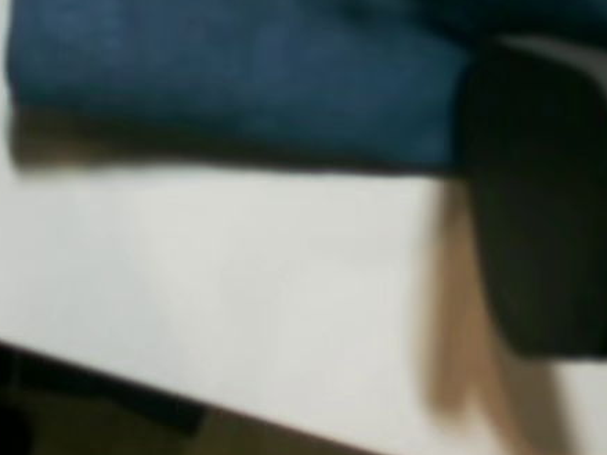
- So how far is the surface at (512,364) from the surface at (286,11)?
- 0.061 m
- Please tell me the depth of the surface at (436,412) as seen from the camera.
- 0.120 m
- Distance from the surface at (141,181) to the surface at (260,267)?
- 0.023 m
